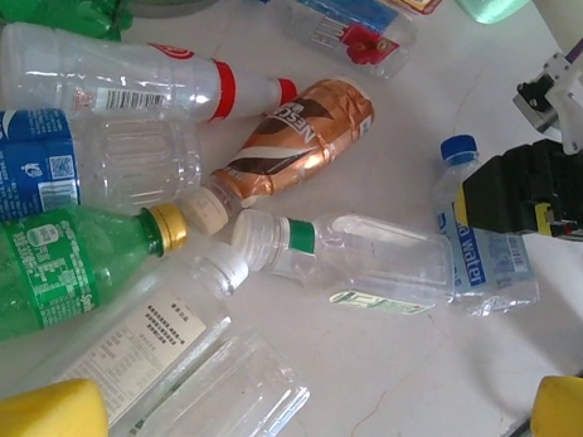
The green bottle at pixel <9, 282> doesn't move. Which direction in the frame, up or down, does the white label at pixel <131, 355> have to travel to reach it?
Options: down | up
up
So in this frame, is the gripper off to the left or the right of the white label at pixel <131, 355>?
Options: left | right
right
How should the gripper move laterally to back off from the green label at pixel <48, 248>: to the right or to the left?
Options: left | right
right
Direction check: does moving the green bottle to the white label at pixel <131, 355> mean going left or right in the image?
Options: right | left
right
